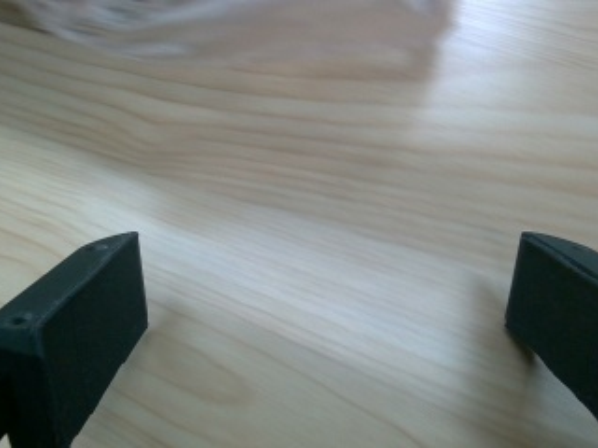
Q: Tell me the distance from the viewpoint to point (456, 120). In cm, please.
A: 13.2 cm
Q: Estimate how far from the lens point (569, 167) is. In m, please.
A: 0.123 m
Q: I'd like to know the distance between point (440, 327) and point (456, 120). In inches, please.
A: 2.7 in
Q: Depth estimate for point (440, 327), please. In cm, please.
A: 10.1 cm
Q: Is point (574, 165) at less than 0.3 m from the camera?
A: yes
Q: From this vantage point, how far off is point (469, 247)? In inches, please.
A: 4.4 in
